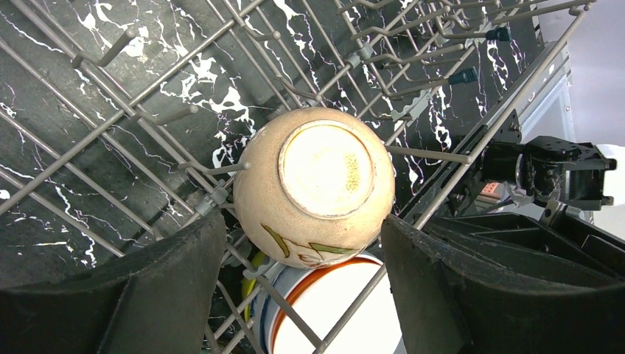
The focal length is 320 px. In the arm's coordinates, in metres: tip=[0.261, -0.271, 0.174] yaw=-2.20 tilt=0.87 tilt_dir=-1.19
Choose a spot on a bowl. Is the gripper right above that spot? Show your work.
Bowl: pixel (313, 192)
Going straight down, the gripper lands at: (264, 200)
Error right in the image ≈ 0.022 m
Error up in the image ≈ 0.006 m
Image right, in the arm's axes = (cos(yaw), sin(yaw)) = (cos(-2.20), sin(-2.20)) = (-0.589, -0.808)
Image up, in the arm's axes = (-sin(yaw), cos(yaw)) = (0.808, -0.589)
Move = error right · image right + error up · image up = 0.022 · (-0.589, -0.808) + 0.006 · (0.808, -0.589) = (-0.008, -0.021) m
Target = tip + move = (0.261, -0.271) + (-0.008, -0.021) = (0.253, -0.292) m
Distance to move = √((-0.008)² + (-0.021)²) = 0.022 m
Lined up (within 0.02 m)? 0.022 ≥ 0.02, so no
